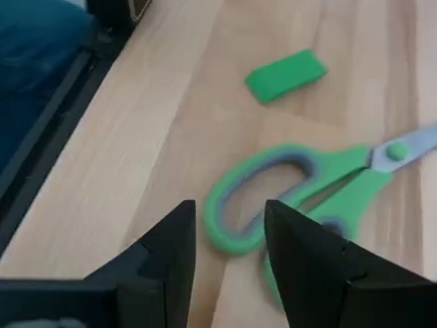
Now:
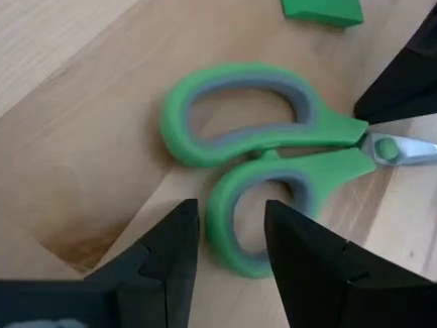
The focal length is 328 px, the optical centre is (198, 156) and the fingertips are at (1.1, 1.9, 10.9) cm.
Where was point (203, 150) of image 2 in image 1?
[241, 241]
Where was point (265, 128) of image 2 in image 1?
[283, 198]
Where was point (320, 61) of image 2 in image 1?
[307, 117]
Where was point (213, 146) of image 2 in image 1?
[248, 234]
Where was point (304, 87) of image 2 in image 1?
[299, 149]
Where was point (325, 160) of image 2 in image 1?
[345, 193]
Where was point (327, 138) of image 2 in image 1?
[339, 179]
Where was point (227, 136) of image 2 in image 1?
[256, 220]
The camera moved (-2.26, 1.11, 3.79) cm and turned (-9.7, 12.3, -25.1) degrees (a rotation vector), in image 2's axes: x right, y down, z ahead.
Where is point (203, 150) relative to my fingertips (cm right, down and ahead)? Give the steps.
Same point in image 1: (241, 241)
Lens distortion: small
Corrected for the turn = (241, 241) rotated by (9.7, -12.3, 25.1) degrees = (145, 180)
Disparity in x = 145 - 203 = -58 px
Pixels from centre = 145 - 198 = -53 px
Depth = (focal length * move right - pixels from centre * move ahead) / disparity = (328 * (-2.26) - (-53) * 3.79) / (-58) = (-741.28 - (-200.87)) / (-58) = -540.41 / (-58) = 9.3 cm
Right of the camera = (x - centre x) * depth / focal length = (203 - 198) * 9.3 / 328 = 0.1 cm
Down from the camera = (y - centre y) * depth / focal length = (150 - 156) * 9.3 / 328 = -0.2 cm
From the fingertips = (right, down, depth) - fingertips = (0.1, -0.2, 9.3) - (1.1, 1.9, 10.9) = (-1.0, -2.1, -1.6) cm
Between the fingers? no
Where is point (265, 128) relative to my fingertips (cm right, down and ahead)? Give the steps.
Same point in image 1: (283, 198)
Lens distortion: small
Corrected for the turn = (283, 198) rotated by (9.7, -12.3, 25.1) degrees = (199, 159)
Disparity in x = 199 - 265 = -66 px
Pixels from centre = 199 - 198 = 1 px
Depth = (focal length * move right - pixels from centre * move ahead) / disparity = (328 * (-2.26) - 1 * 3.79) / (-66) = (-741.28 - 3.79) / (-66) = -745.07 / (-66) = 11.3 cm
Right of the camera = (x - centre x) * depth / focal length = (265 - 198) * 11.3 / 328 = 2.3 cm
Down from the camera = (y - centre y) * depth / focal length = (128 - 156) * 11.3 / 328 = -1.0 cm
From the fingertips = (right, down, depth) - fingertips = (2.3, -1.0, 11.3) - (1.1, 1.9, 10.9) = (1.2, -2.9, 0.4) cm
Between the fingers? no
